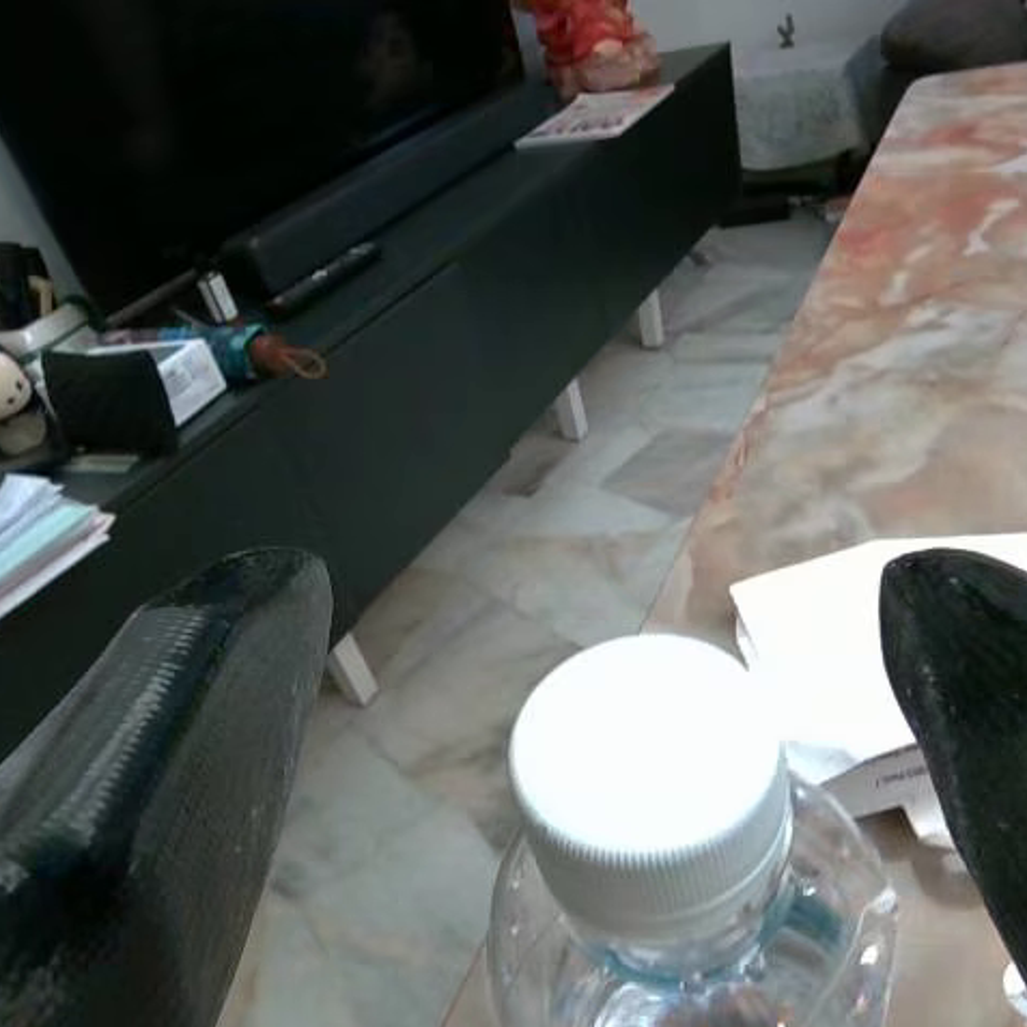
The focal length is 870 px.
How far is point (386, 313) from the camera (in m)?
1.021
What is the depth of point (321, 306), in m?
1.044
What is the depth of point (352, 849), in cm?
109.4
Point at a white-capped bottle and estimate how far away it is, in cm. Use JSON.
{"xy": [687, 892], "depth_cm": 8.1}
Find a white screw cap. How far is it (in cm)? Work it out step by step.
Location: (649, 763)
Opposite edges: (612, 643), (693, 929)
Size in pixels = sqrt((693 - 612)^2 + (929 - 643)^2) = 297 px
Actual size: about 3.0 cm
Distance from the camera = focal length * actual size / size in pixels = 870 * 3.0 / 297 = 8.8 cm
